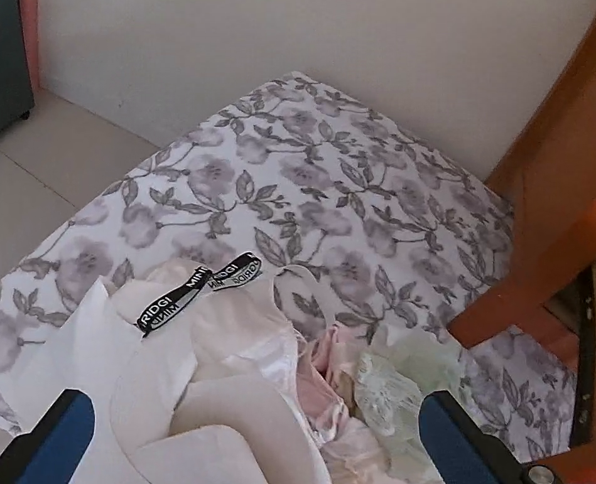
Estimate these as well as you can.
how far away is the spot at (421, 12) from the camera in this shot
[A] 0.54 m [B] 0.29 m [C] 0.16 m
[A] 0.54 m
how far away is the spot at (80, 17) from the camera in this shot
[A] 0.85 m [B] 0.55 m
[A] 0.85 m
how far away is the spot at (535, 457) from the camera in this shot
[A] 0.72 m [B] 0.36 m
[B] 0.36 m
